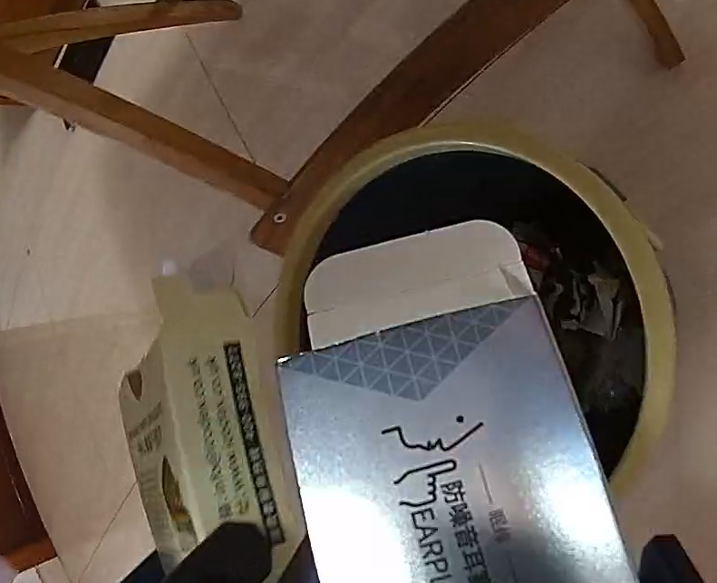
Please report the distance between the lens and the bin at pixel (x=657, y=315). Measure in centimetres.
21.7
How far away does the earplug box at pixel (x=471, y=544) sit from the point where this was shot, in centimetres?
9.8
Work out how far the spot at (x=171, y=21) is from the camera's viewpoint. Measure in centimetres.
65.6
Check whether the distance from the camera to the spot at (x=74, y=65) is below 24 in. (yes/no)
No
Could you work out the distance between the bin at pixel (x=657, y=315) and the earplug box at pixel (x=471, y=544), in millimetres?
167
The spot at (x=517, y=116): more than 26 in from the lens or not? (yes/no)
No
